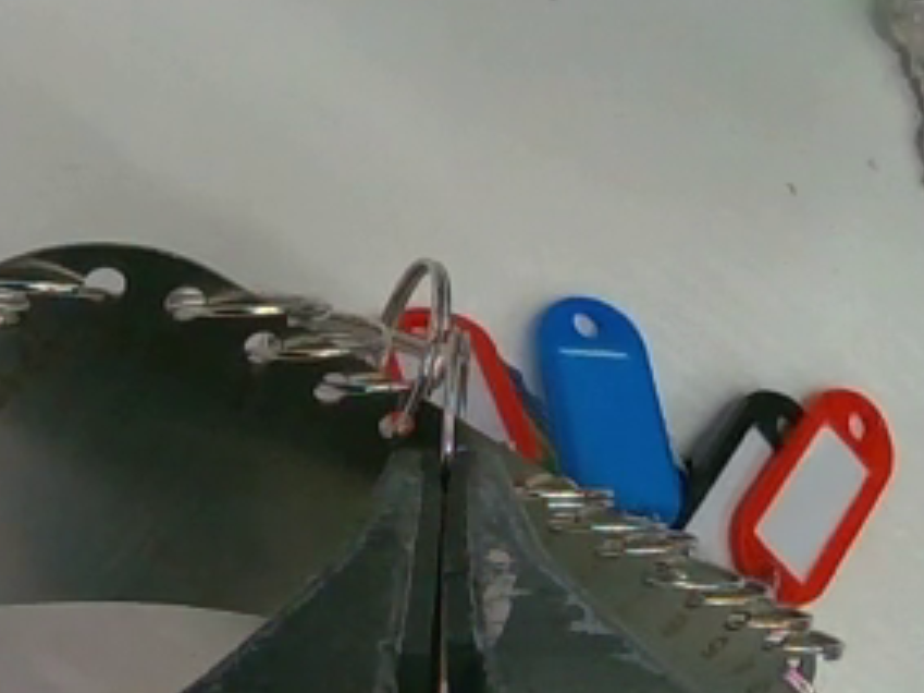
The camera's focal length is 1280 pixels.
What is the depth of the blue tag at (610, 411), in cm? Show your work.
Actual size ≈ 2.0 cm
Endpoints: (553, 427), (657, 399)
Size in pixels = sqrt((657 - 553)^2 + (427 - 399)^2) = 108 px
Distance from the camera = focal length * actual size / size in pixels = 1280 * 2.0 / 108 = 23.7 cm
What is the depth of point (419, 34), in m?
0.245
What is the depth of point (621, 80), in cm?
25.4
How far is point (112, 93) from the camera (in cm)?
22.6
